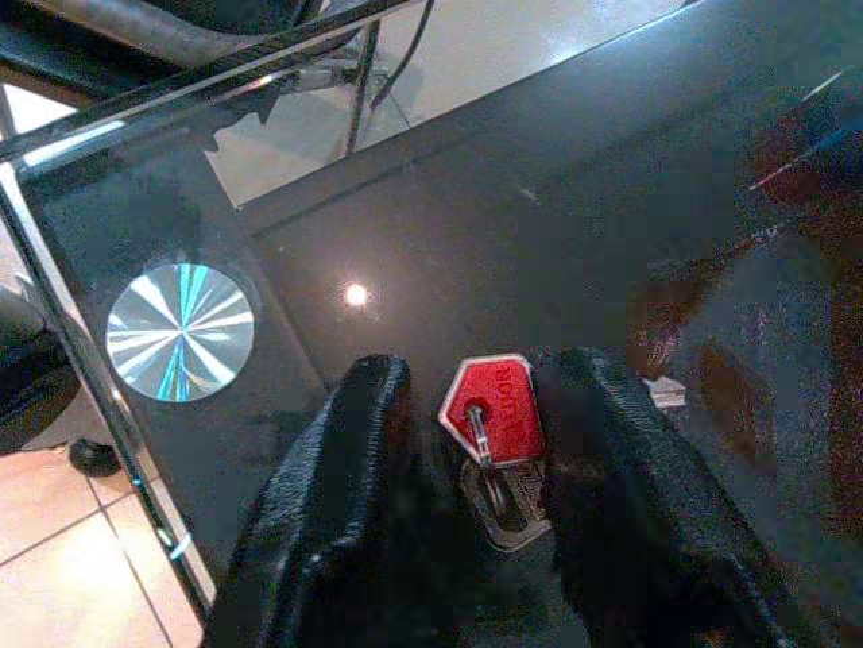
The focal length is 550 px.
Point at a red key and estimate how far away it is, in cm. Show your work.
Location: (492, 388)
Opposite edges: (477, 358), (498, 466)
Span in the image = √((498 - 477)² + (466 - 358)²) = 110 px
Actual span ≈ 1.9 cm
Distance from the camera = focal length × actual span / span in the image = 550 × 1.9 / 110 = 9.5 cm
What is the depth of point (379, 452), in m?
0.073
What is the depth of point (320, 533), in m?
0.060
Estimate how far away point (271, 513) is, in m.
0.064
